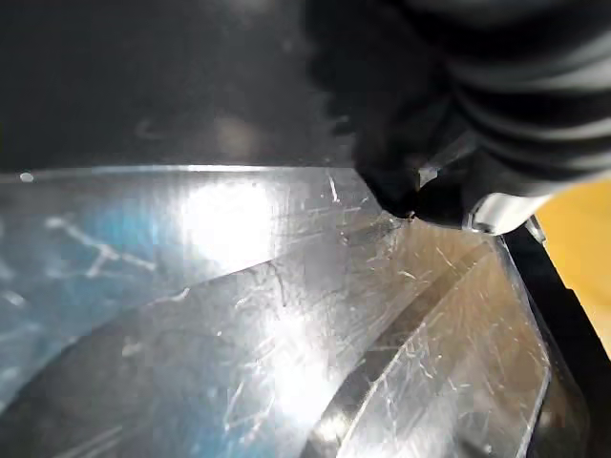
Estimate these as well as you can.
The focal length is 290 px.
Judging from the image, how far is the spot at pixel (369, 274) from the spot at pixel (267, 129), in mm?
54

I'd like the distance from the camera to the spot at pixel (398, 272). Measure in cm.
10.5

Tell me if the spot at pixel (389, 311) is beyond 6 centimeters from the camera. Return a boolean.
true

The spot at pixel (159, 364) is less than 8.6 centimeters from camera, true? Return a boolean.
true

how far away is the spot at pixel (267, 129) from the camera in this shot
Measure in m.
0.071

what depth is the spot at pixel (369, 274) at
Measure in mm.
95

